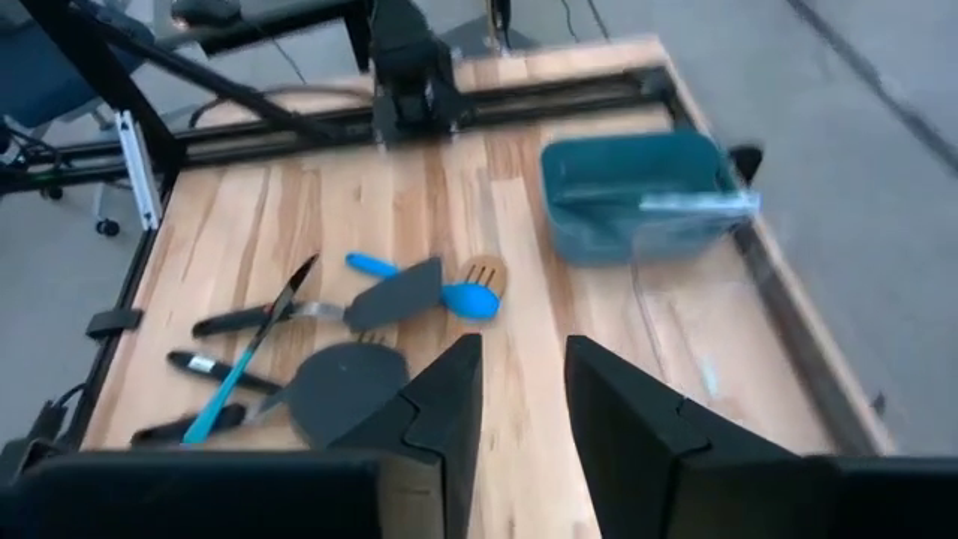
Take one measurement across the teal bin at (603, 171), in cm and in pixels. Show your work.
Physical size ~ 21.1 cm
Edge pixels: (547, 205), (735, 189)
Size in pixels = sqrt((735 - 547)**2 + (205 - 189)**2) = 189 px
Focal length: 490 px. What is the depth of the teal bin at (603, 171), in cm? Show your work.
Distance = focal length * physical size / size in pixels = 490 * 21.1 / 189 = 54.7 cm
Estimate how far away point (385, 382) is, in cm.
48.0
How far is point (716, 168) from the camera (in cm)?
55.7
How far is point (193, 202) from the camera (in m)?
0.677
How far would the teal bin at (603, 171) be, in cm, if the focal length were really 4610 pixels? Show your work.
Distance = focal length * physical size / size in pixels = 4610 * 21.1 / 189 = 514.7 cm
